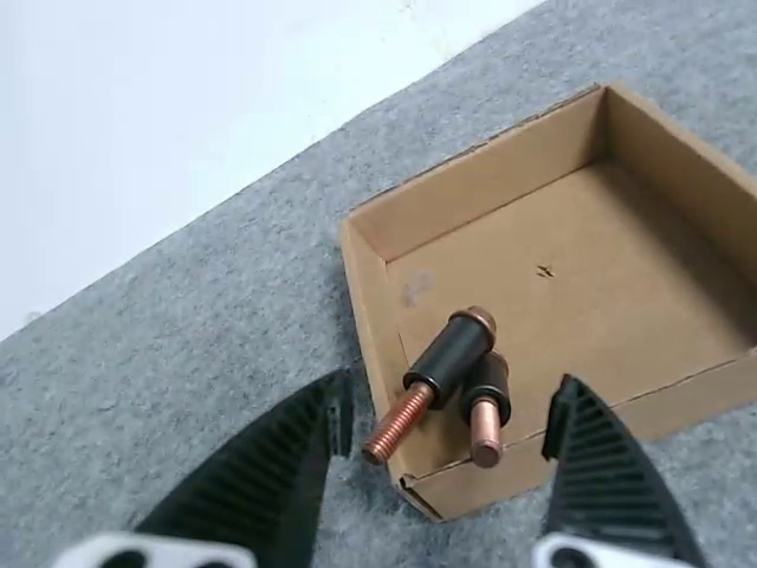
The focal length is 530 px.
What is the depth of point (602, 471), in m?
0.095
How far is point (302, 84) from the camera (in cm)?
42.6
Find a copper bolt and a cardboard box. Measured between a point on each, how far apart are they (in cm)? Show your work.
Copper bolt: pixel (411, 405), depth ≈ 17.8 cm
Cardboard box: pixel (595, 225), depth ≈ 25.8 cm
Offset across the image ≈ 11.5 cm
Depth offset = 25.8 - 17.8 = 8.0 cm
Total distance = √(offset across the image² + depth offset²) = √(11.5² + 8.0²) = 14.0 cm
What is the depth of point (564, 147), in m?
0.277
